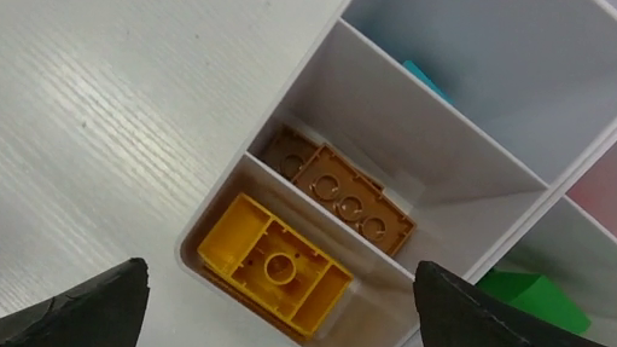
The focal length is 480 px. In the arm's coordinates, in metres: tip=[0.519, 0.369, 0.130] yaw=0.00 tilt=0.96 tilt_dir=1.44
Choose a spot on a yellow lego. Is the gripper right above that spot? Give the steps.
Yellow lego: at (252, 250)
Where the gripper would land: (264, 266)
Offset right in the picture ~ -0.005 m
Offset up in the picture ~ 0.006 m
Picture right, in the arm's axes = (cos(yaw), sin(yaw)) = (cos(0.00), sin(0.00)) = (1.000, 0.000)
Picture up, in the arm's axes = (-sin(yaw), cos(yaw)) = (0.000, 1.000)
Move = offset right * picture right + offset up * picture up = -0.005 * (1.000, 0.000) + 0.006 * (0.000, 1.000) = (-0.005, 0.006) m
Goal = tip + move = (0.519, 0.369) + (-0.005, 0.006) = (0.514, 0.375) m
Distance to move = sqrt((-0.005)**2 + 0.006**2) = 0.008 m
Lined up (within 0.02 m)? 0.008 < 0.02, so yes
